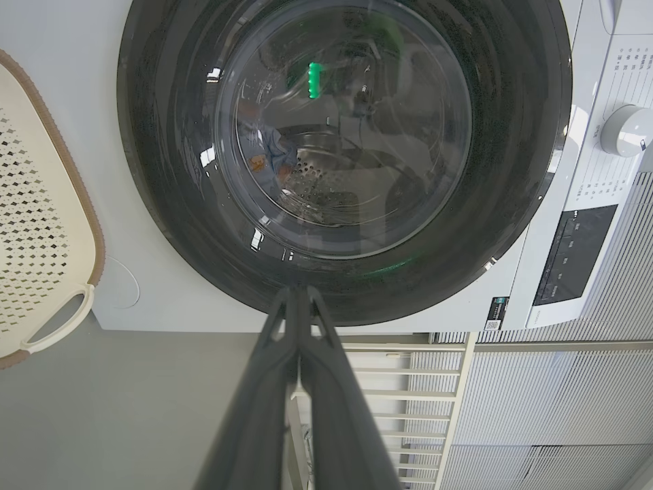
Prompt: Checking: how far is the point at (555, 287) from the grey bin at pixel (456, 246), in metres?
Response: Not found.

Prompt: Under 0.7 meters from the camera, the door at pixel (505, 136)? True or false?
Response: True.

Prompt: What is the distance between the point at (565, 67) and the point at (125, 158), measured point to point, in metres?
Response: 0.478 meters.

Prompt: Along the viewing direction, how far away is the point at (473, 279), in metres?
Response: 0.408 meters.

